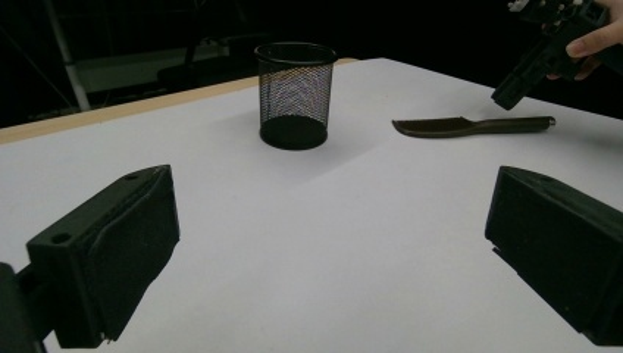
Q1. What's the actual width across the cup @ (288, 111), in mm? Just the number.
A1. 74

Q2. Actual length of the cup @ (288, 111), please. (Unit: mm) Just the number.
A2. 126

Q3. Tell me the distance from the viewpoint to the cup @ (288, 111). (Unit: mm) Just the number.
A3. 337

